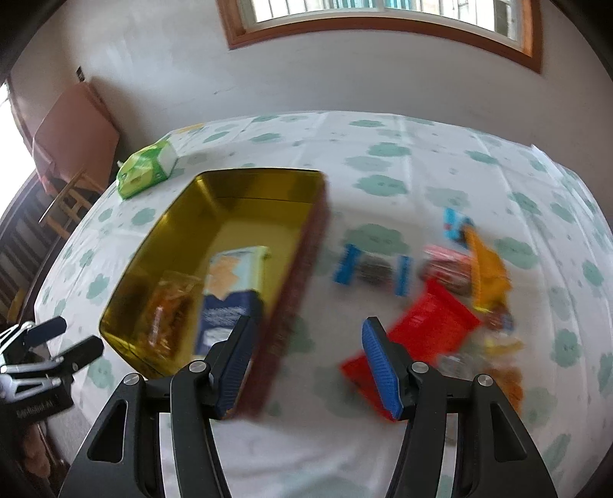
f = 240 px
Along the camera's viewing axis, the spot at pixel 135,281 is 8.1 inches out.
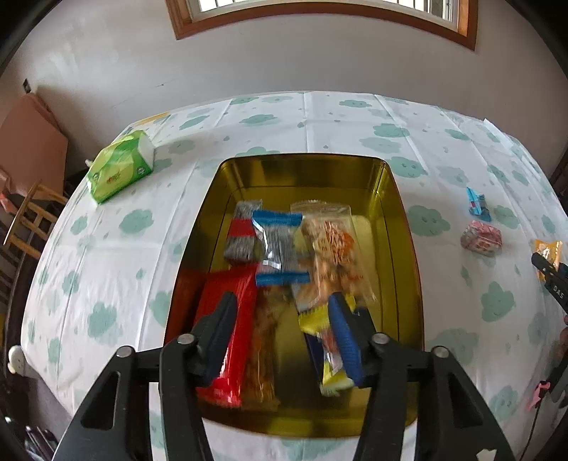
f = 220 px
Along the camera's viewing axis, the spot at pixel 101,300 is 7.9 inches out.
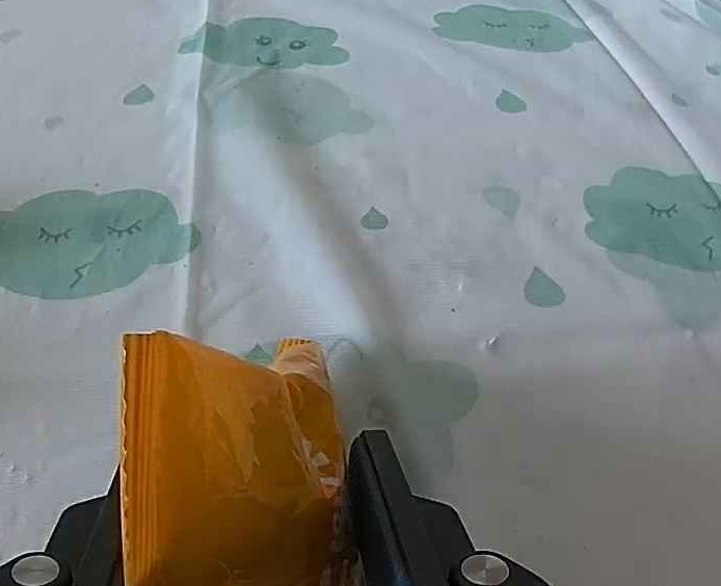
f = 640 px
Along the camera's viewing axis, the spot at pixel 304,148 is 7.7 inches out.
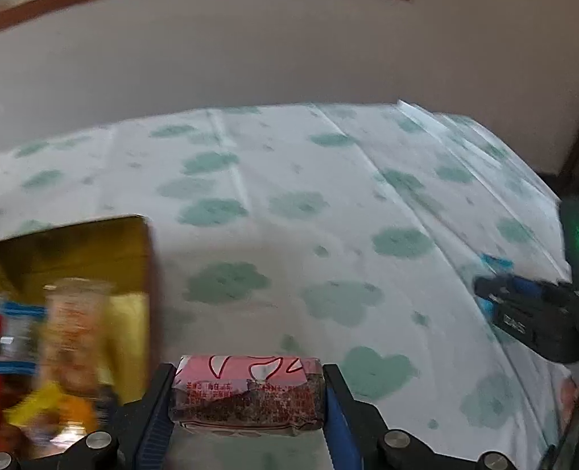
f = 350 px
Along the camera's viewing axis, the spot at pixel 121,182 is 15.0 inches out.
